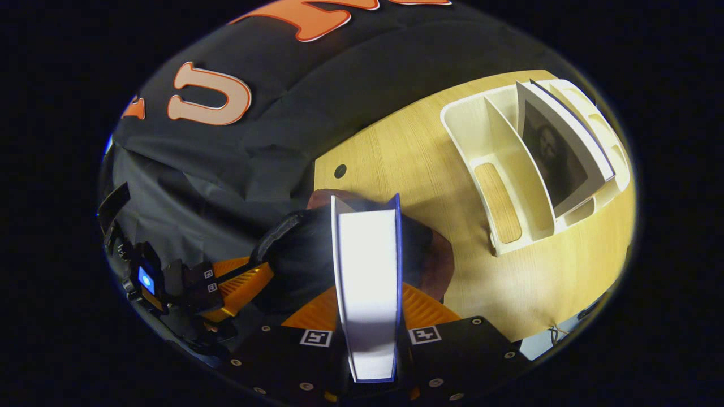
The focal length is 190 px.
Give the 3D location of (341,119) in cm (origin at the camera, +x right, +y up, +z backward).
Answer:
(-6.6, 31.1, -50.1)

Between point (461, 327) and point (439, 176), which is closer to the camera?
point (461, 327)

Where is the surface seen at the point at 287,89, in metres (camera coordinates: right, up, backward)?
(-0.182, 0.330, -0.327)

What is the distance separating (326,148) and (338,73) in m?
0.377

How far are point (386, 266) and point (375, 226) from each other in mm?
26

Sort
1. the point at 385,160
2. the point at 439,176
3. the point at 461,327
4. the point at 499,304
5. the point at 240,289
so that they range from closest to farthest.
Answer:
the point at 461,327
the point at 240,289
the point at 499,304
the point at 439,176
the point at 385,160

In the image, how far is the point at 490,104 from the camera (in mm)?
174

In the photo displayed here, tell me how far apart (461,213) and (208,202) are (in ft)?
2.445

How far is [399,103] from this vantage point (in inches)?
18.10

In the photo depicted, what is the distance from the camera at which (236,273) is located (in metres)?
0.191

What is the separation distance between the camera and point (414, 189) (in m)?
0.425

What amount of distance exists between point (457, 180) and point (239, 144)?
615mm

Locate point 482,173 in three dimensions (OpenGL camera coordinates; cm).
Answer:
(24.7, 8.2, -31.5)

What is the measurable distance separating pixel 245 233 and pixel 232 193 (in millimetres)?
245

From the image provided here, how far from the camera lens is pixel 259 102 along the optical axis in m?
0.345

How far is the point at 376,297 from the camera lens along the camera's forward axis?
95mm

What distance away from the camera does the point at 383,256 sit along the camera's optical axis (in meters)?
0.098

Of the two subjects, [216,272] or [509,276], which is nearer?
[216,272]

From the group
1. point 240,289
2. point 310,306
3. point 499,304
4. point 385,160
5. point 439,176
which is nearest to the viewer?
point 310,306

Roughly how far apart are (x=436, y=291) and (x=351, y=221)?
26.3 cm

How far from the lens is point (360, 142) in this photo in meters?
0.588

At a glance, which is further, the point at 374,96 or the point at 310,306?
the point at 374,96

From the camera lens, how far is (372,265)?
98 mm
